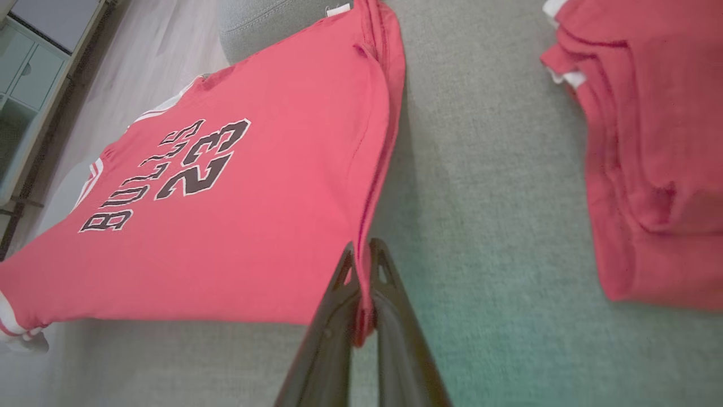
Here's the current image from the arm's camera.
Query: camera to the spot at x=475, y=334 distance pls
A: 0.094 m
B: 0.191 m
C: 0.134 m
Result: C
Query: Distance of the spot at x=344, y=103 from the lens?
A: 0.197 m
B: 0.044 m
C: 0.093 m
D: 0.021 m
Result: A
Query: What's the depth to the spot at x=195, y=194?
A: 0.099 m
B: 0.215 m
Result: B
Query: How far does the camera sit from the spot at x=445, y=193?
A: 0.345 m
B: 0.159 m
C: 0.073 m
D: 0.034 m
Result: B
